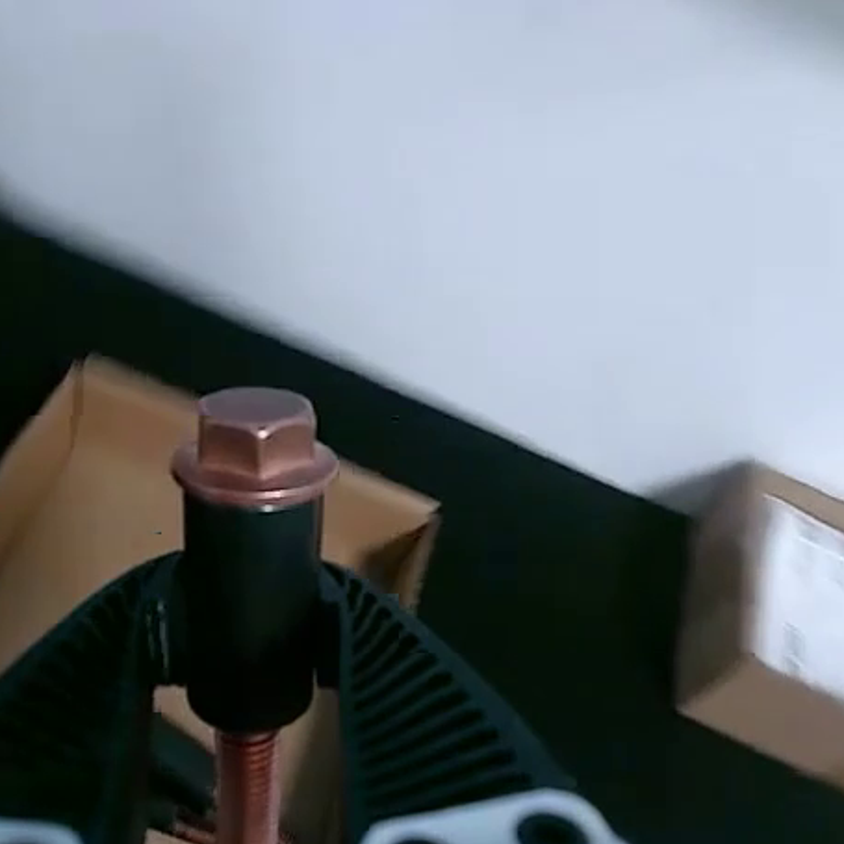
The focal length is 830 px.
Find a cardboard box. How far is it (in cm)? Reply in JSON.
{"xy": [748, 681], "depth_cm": 31.5}
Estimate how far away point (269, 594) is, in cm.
11.6
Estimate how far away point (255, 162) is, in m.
0.380
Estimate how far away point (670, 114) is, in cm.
29.7
